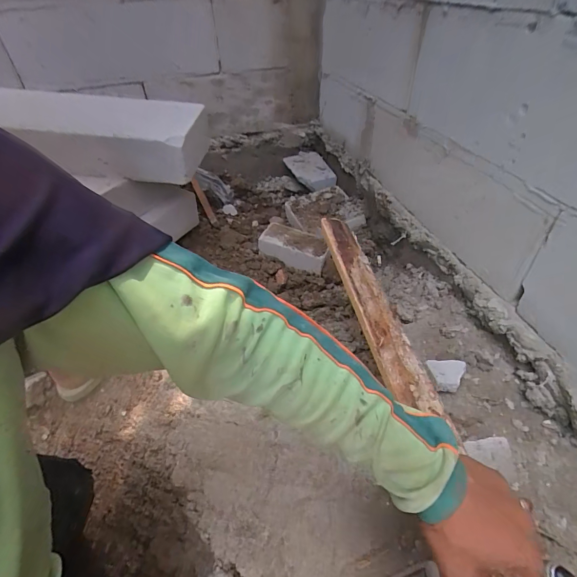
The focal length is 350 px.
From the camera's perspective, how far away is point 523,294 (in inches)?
23.25

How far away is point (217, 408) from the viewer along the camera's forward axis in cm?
57.2

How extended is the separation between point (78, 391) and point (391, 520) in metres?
0.579

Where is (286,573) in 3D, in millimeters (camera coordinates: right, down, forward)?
(-3, 348, 432)

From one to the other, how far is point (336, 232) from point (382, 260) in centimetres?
40.2

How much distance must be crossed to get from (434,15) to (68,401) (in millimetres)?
954

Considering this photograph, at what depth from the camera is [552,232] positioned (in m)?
0.515

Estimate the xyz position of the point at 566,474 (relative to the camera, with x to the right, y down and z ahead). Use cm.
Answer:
(38.3, 25.6, 48.7)

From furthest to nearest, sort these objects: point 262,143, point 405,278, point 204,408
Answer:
point 262,143 → point 405,278 → point 204,408

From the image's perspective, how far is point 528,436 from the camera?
53.3cm

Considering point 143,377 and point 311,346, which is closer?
point 311,346

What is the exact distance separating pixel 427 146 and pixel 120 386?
0.784m

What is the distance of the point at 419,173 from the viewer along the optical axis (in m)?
0.815

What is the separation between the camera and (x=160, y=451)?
0.569 metres

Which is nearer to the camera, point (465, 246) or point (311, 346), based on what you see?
point (311, 346)

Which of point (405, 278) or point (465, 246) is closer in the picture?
point (465, 246)

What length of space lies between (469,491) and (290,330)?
0.226 meters

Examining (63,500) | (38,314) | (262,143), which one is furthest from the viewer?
(262,143)

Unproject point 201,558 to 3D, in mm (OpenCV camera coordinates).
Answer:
(-118, 367, 480)

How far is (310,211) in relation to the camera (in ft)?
3.693

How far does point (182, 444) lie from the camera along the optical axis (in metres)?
0.563

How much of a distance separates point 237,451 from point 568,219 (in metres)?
0.572

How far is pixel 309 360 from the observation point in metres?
0.303
